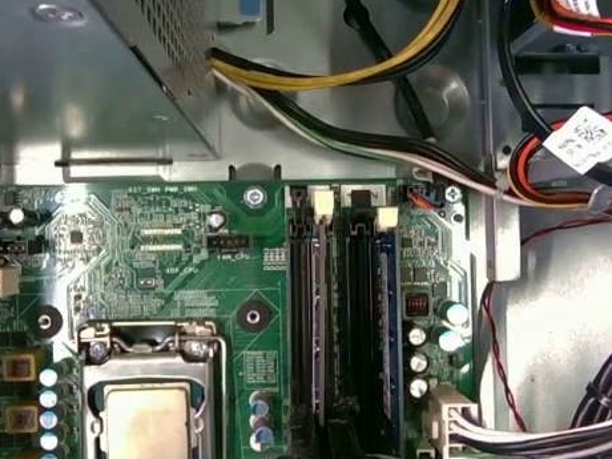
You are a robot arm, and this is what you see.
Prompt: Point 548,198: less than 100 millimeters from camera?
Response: No.

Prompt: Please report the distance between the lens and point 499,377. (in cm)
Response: 21.0 centimeters.

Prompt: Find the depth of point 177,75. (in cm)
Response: 11.4 centimeters.

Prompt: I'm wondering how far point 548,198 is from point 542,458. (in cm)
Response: 8.1 centimeters.

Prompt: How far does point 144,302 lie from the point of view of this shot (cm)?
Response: 19.0 centimeters.

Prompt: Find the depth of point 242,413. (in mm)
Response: 192 millimeters.

